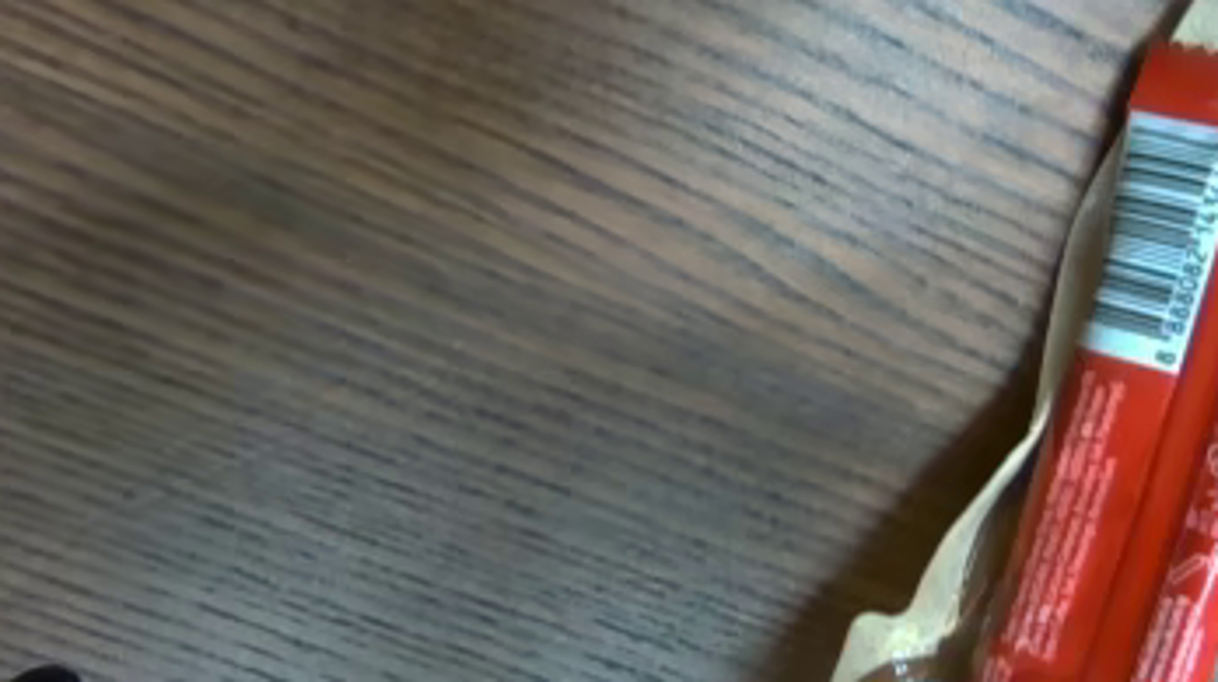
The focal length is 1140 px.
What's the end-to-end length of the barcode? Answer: 0.032 m
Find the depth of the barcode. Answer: 0.149 m
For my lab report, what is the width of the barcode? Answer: 0.013 m
